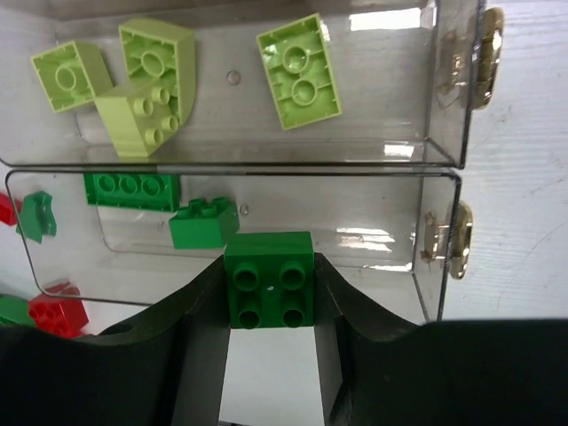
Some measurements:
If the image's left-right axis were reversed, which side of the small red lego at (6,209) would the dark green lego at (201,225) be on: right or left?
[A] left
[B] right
[A]
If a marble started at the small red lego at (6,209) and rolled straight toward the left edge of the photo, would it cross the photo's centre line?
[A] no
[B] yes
[A]
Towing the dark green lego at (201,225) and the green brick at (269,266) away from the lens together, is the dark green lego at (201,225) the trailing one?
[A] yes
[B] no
[B]
